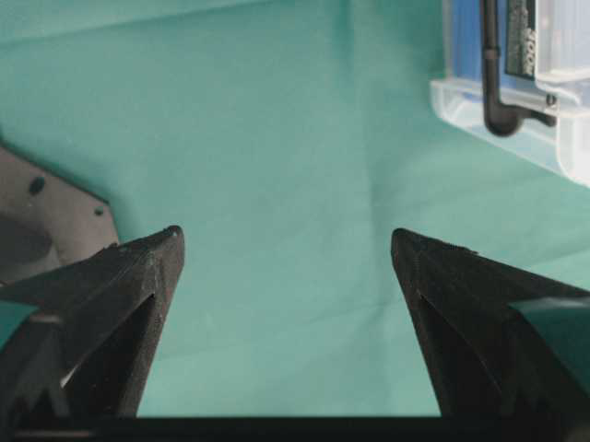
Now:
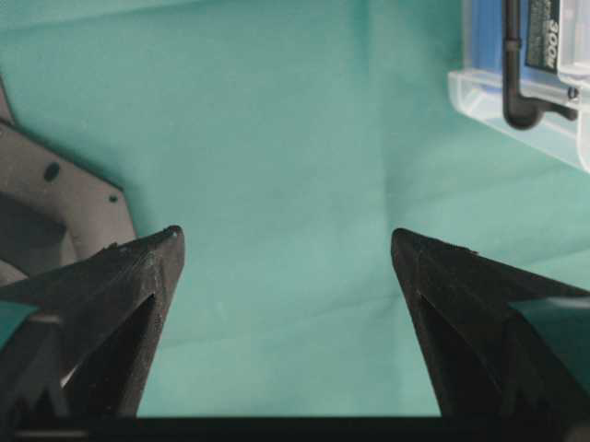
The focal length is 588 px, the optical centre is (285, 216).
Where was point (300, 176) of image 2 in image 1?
[286, 186]
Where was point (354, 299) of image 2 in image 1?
[343, 308]
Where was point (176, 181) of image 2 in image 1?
[162, 193]
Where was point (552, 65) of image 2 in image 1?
[531, 73]
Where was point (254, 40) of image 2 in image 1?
[238, 53]
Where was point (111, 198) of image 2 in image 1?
[96, 212]
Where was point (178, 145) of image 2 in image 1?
[163, 158]
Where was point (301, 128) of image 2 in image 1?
[286, 138]
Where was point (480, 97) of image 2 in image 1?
[462, 104]
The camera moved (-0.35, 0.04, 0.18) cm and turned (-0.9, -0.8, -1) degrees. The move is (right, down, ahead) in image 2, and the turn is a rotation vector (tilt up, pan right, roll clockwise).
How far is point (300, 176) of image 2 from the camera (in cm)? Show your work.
In image 1: (286, 186)
Lens distortion: small
Without the rotation = (286, 186) rotated by (0.9, 0.8, 1) degrees = (295, 177)
Disparity in x = 295 - 300 = -5 px, too small to triangulate
Depth by eye ~ 42.0 cm
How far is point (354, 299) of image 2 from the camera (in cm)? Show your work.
In image 1: (343, 308)
Lens distortion: small
Without the rotation = (343, 308) rotated by (0.9, 0.8, 1) degrees = (350, 300)
Disparity in x = 350 - 354 = -4 px, too small to triangulate
Depth by eye ~ 46.9 cm
